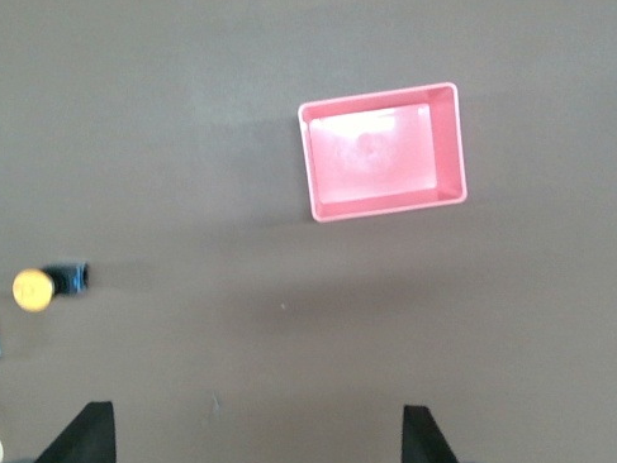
the surface at <520, 205> camera depth: 52.6 centimeters.
the surface at <99, 354> camera range: 54.8 centimeters.
camera depth of the surface at <433, 29>: 50.0 centimeters.
the surface at <279, 114> depth (from camera): 51.1 centimeters.
the surface at <547, 196> depth from viewpoint: 52.5 centimeters.
the surface at <29, 439> / the surface at <433, 29> distance: 64.5 centimeters.
the surface at <390, 57> observed depth: 50.3 centimeters.
